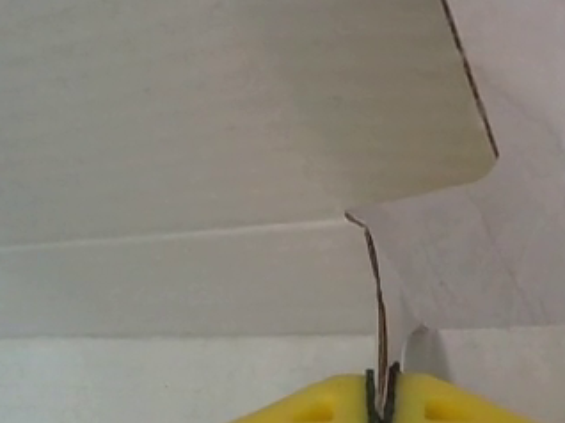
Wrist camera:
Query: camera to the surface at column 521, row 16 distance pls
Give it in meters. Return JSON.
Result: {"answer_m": 0.334}
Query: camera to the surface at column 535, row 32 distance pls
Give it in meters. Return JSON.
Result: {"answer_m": 0.332}
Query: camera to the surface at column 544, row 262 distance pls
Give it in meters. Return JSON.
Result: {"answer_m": 0.285}
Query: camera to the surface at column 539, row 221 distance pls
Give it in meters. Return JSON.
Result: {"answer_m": 0.292}
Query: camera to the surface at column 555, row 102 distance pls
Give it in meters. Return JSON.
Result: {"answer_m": 0.319}
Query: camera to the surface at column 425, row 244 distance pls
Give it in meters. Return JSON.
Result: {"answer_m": 0.276}
